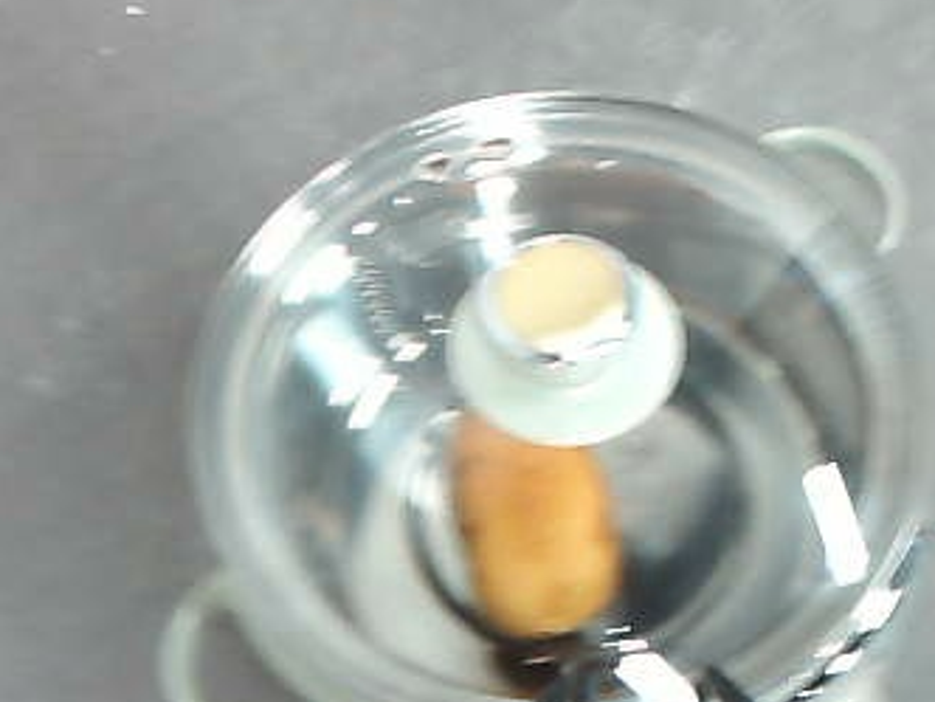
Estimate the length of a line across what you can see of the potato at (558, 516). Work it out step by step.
True size ≈ 5.4 cm
Endpoints: (462, 538), (610, 505)
Apparent size = √((610 − 462)² + (538 − 505)²) = 152 px
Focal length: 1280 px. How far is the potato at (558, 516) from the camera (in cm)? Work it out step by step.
Distance from the camera = focal length × true size / apparent size = 1280 × 5.4 / 152 = 45.5 cm
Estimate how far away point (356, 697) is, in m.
0.377
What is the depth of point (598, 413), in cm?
37.9
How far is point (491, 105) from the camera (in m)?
0.460
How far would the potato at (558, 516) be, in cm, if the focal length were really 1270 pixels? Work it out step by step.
Distance from the camera = focal length × true size / apparent size = 1270 × 5.4 / 152 = 45.1 cm
